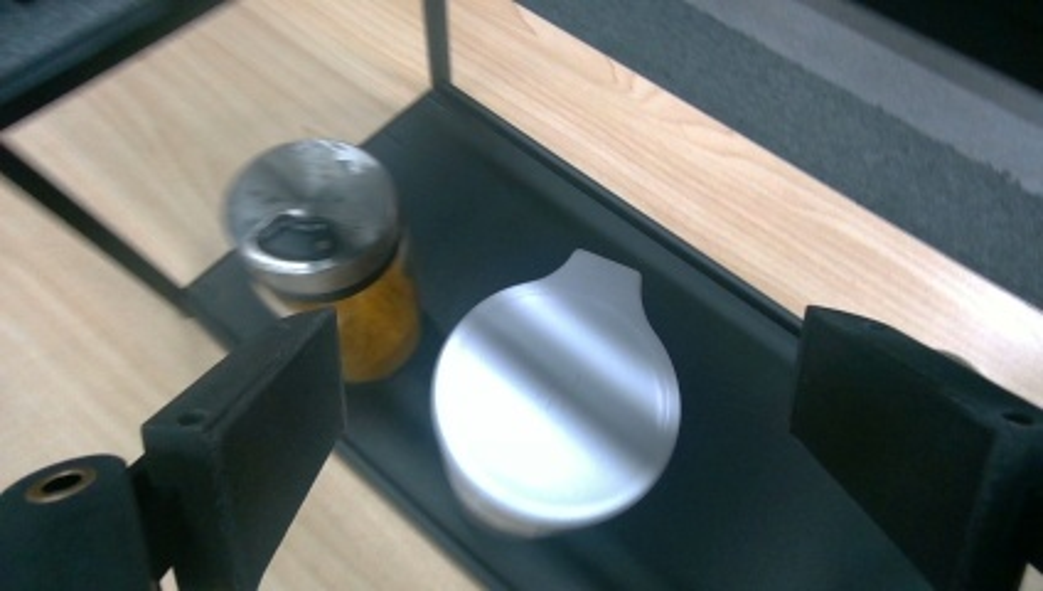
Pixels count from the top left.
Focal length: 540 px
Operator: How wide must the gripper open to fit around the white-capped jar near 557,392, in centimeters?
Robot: I'd say 9.0 cm.
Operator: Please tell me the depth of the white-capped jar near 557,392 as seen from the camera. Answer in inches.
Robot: Somewhere near 7.6 in.
